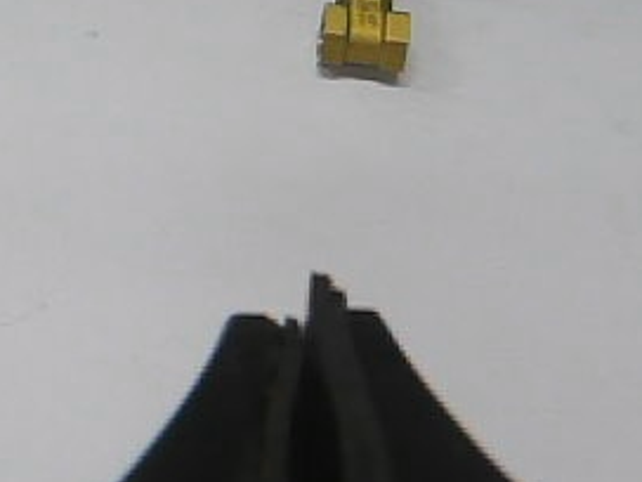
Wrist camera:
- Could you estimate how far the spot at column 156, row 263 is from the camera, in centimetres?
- 39.5 cm.
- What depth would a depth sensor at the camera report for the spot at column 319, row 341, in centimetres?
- 11.8 cm.
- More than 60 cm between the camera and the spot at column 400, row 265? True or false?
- False.
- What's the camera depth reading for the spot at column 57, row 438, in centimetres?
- 35.5 cm.
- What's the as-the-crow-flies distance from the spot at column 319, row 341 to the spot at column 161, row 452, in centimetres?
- 2.8 cm.
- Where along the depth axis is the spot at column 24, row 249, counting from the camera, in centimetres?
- 39.1 cm.
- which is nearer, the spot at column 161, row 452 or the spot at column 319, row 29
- The spot at column 161, row 452.
